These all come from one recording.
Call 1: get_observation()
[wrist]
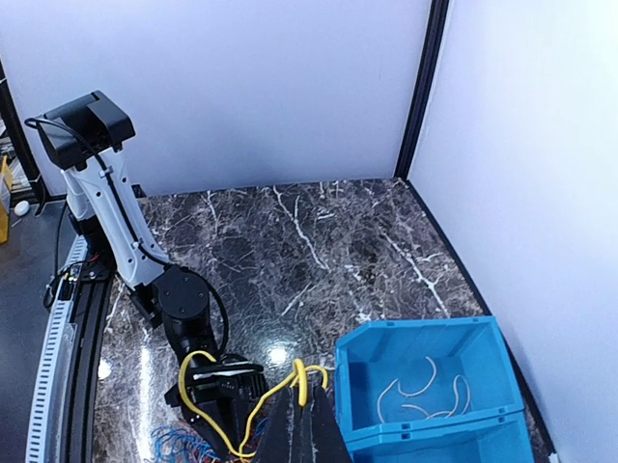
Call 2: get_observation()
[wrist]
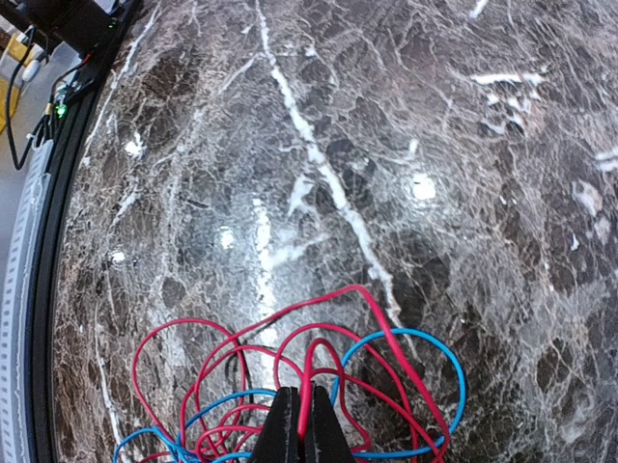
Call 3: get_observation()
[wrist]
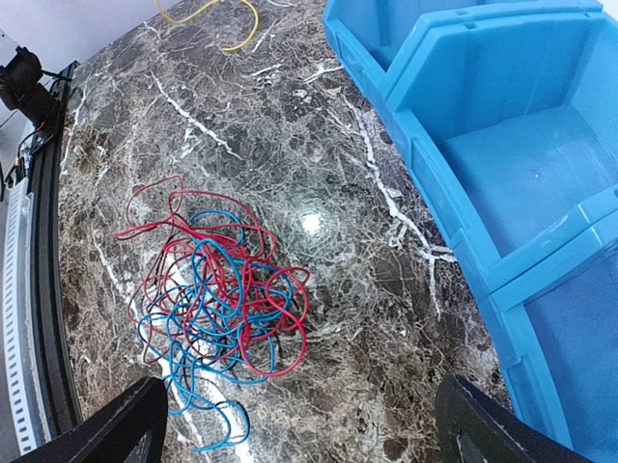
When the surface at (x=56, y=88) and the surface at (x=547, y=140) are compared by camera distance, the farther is the surface at (x=56, y=88).
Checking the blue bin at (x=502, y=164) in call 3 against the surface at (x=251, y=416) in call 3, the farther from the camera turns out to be the blue bin at (x=502, y=164) in call 3.
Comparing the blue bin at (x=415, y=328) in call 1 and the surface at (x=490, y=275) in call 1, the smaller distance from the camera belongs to the blue bin at (x=415, y=328) in call 1.
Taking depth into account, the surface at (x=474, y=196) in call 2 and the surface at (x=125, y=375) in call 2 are 19.7 cm apart.
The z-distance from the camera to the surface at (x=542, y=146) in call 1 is 42.9 cm.
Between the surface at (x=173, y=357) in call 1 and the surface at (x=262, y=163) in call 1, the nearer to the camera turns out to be the surface at (x=173, y=357) in call 1.
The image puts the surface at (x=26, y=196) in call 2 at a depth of 27.6 cm.
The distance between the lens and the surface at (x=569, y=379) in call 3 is 16.2 cm.
